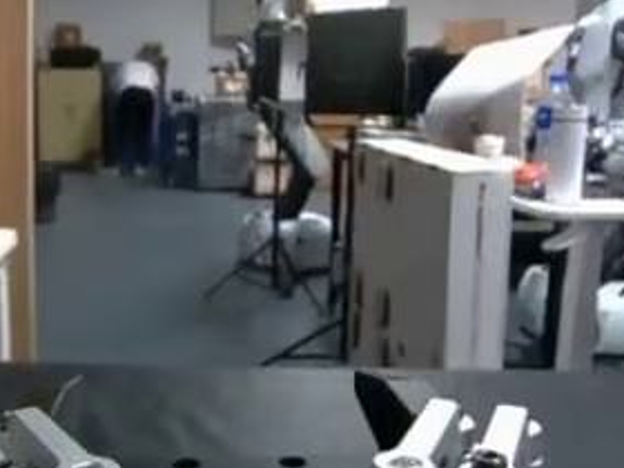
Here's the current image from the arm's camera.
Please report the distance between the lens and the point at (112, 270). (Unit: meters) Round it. approximately 3.87 meters
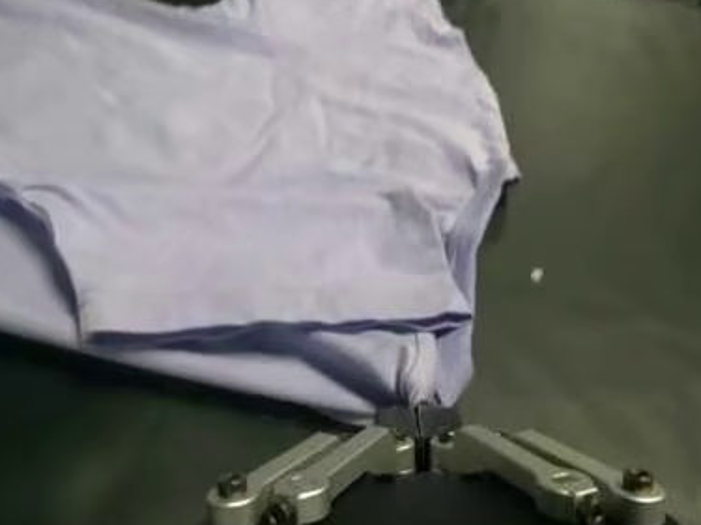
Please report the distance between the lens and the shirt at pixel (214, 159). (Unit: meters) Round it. approximately 0.32 meters
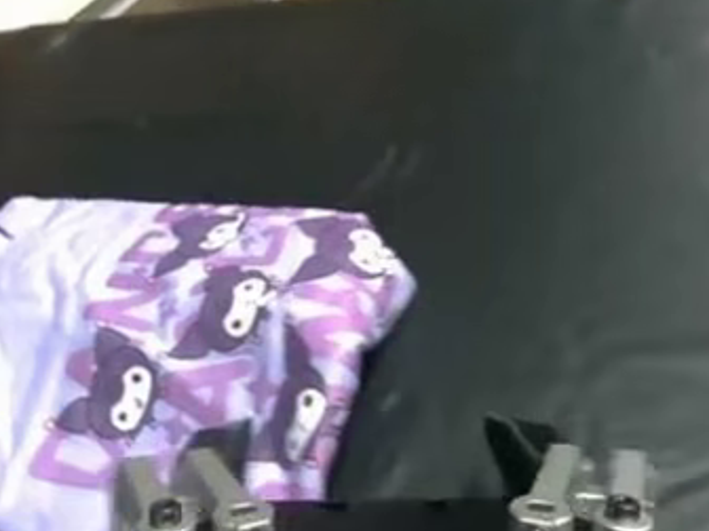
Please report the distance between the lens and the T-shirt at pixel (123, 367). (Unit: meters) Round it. approximately 0.28 meters
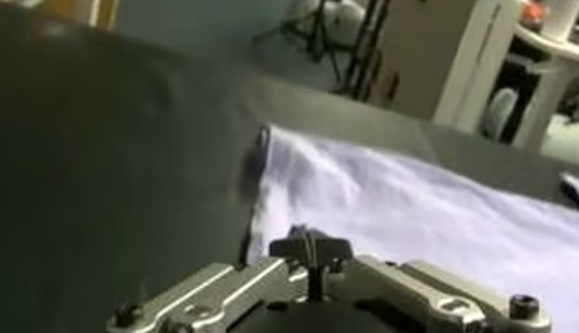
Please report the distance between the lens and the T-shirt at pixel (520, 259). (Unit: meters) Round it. approximately 0.44 meters
